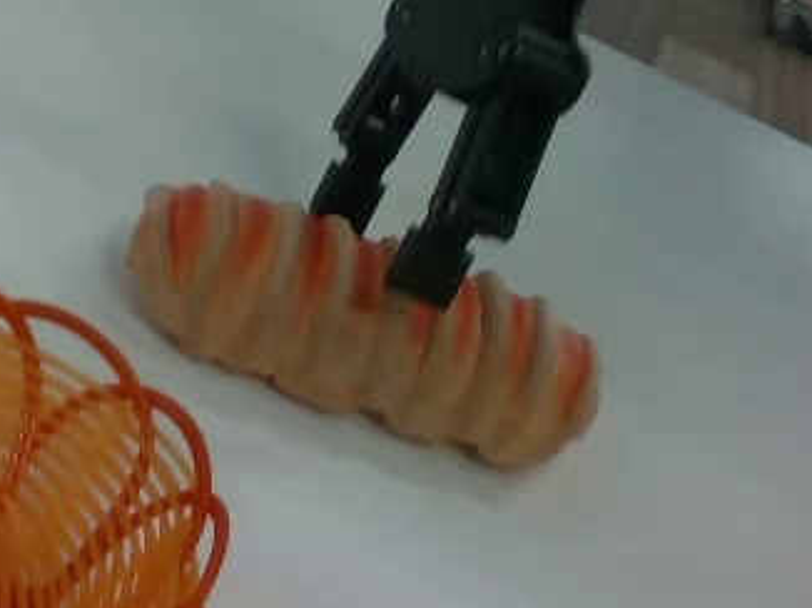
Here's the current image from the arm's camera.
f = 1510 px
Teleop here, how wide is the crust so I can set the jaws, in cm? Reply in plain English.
5.0 cm or so.
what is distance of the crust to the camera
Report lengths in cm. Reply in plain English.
Looks like 39.5 cm.
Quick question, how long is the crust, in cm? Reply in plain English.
That's around 13.2 cm.
